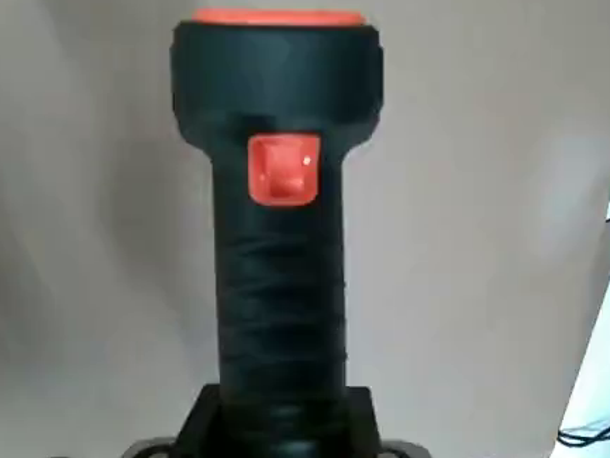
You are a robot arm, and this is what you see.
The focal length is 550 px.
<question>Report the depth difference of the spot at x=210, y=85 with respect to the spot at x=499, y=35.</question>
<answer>Approx. -9.8 in.</answer>
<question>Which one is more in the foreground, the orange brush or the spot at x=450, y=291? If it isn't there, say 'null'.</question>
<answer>null</answer>
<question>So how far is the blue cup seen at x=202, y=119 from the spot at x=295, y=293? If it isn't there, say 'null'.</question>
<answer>null</answer>
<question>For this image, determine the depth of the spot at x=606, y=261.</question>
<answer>Approx. 20.5 in.</answer>
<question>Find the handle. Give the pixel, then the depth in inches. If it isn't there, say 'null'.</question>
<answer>x=281, y=312, 4.9 in</answer>
